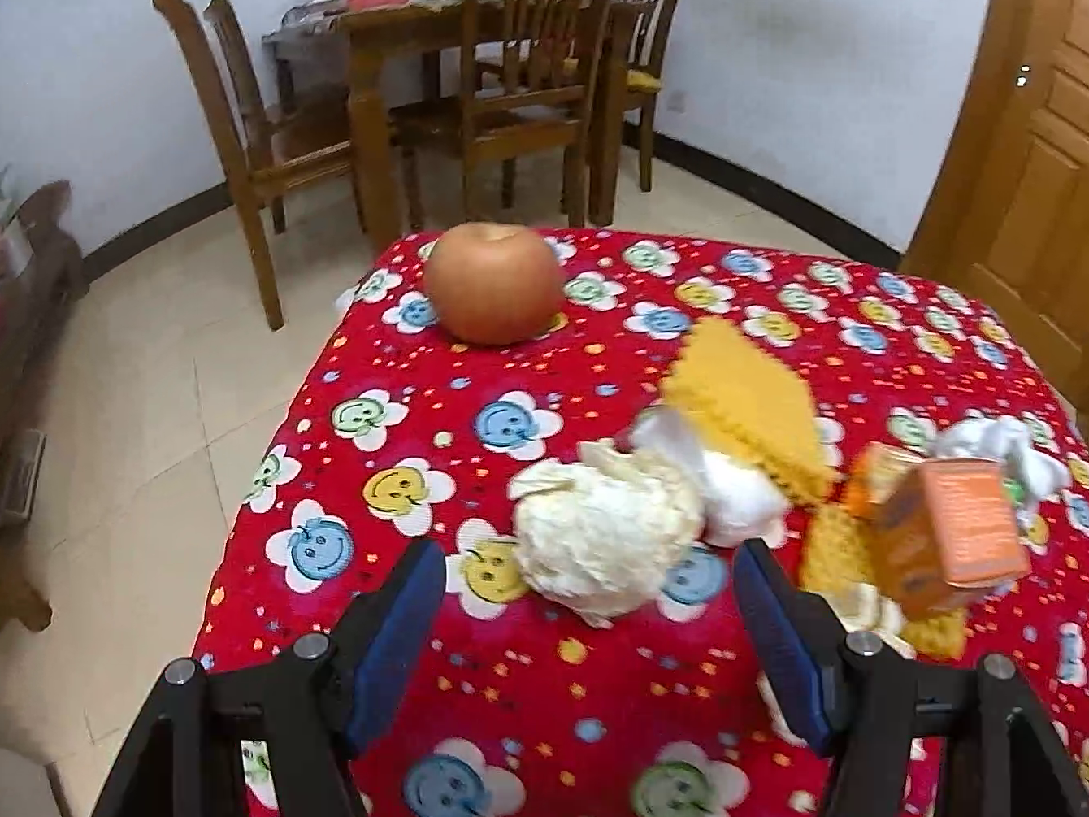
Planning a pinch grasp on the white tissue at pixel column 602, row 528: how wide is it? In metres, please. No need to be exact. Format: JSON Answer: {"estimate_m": 0.06}
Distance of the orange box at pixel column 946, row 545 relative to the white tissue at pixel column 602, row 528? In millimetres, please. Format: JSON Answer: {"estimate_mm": 115}
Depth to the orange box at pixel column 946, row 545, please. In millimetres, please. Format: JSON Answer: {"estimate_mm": 132}
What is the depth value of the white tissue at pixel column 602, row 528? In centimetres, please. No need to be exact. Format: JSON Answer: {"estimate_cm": 14}
